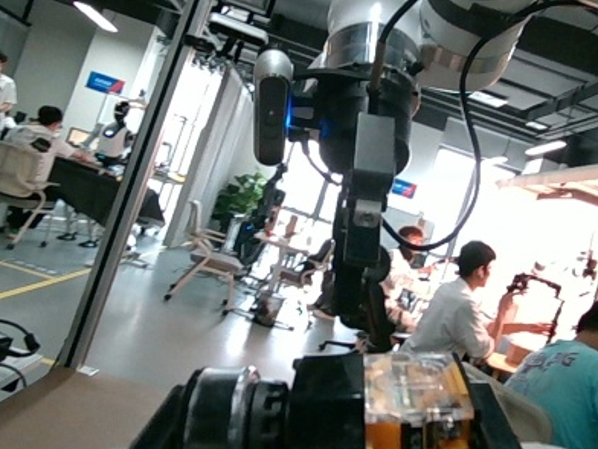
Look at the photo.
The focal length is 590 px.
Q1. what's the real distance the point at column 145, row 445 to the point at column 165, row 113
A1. About 110.5 cm, straight-line.

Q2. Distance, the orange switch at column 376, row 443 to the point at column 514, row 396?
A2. My estimate is 179.0 cm.

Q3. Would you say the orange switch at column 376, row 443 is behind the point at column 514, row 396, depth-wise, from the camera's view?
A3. No

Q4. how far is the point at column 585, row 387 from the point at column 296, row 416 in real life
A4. Just about 191.8 cm.

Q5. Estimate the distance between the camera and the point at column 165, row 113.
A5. Estimated at 118.2 cm.

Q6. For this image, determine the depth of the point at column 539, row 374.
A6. About 193.2 cm.

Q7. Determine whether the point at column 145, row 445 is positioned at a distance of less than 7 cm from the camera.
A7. No

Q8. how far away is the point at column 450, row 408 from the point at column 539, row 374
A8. I'd say 201.6 cm.

